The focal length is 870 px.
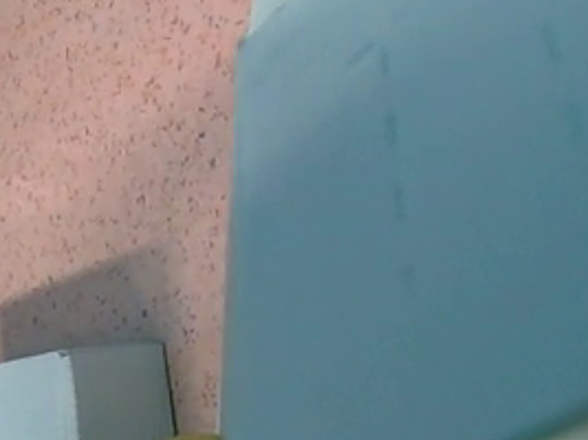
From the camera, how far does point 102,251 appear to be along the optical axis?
35.5 cm

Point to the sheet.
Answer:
[569, 60]

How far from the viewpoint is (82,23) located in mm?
366

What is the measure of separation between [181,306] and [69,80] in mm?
127

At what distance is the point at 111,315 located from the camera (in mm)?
351

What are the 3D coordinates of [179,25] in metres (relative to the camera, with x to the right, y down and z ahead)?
(-0.042, -0.072, 0.310)

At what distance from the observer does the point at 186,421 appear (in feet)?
1.023

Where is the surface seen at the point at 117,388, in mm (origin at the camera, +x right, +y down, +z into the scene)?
(-61, 58, 300)

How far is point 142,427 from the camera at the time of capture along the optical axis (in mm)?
305

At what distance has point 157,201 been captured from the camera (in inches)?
12.75

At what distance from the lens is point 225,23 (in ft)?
0.951

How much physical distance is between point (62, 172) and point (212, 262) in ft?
0.390

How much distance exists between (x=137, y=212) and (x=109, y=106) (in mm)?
49

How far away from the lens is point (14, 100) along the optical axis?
42.1 centimetres
